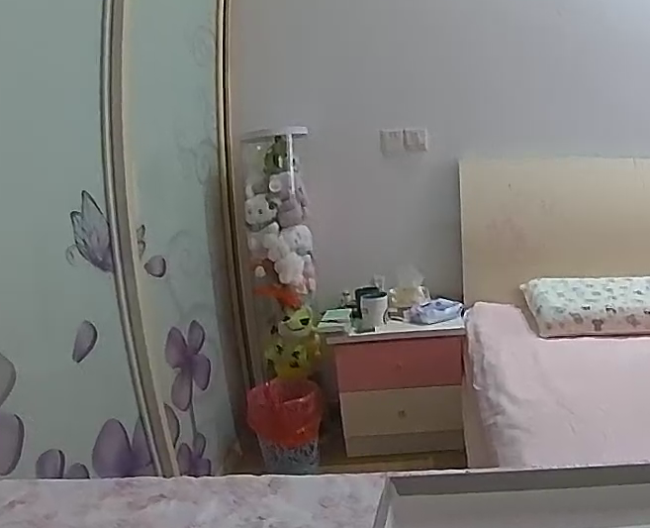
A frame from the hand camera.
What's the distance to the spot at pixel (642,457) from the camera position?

~99.5 cm

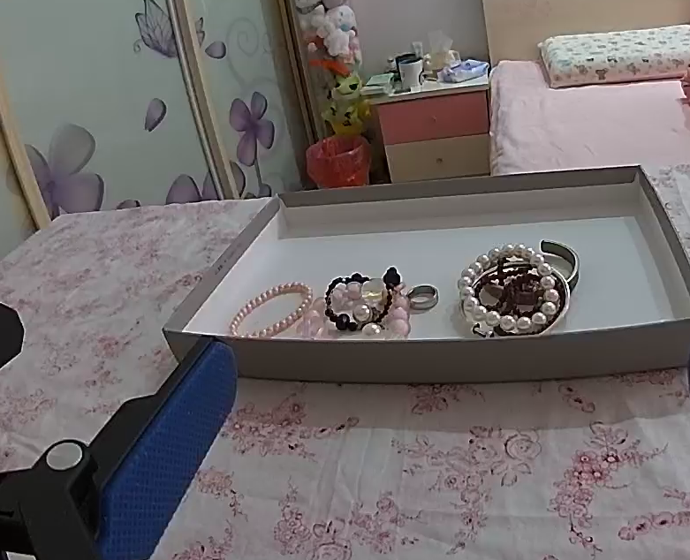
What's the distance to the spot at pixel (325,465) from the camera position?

~27.1 cm

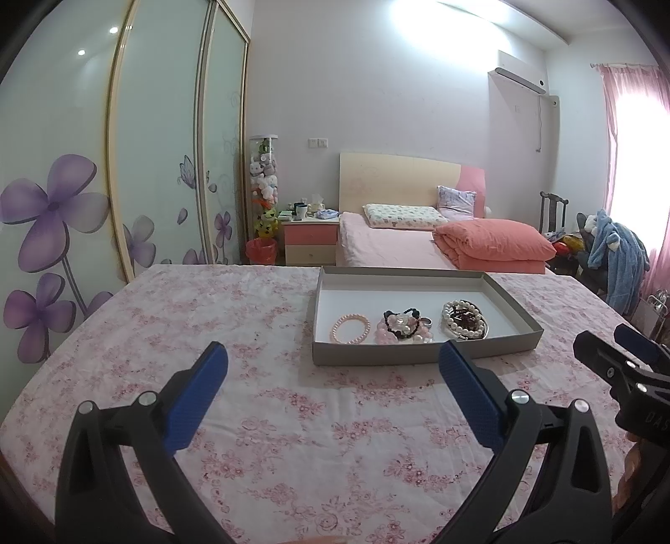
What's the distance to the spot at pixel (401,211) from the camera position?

~202.1 cm

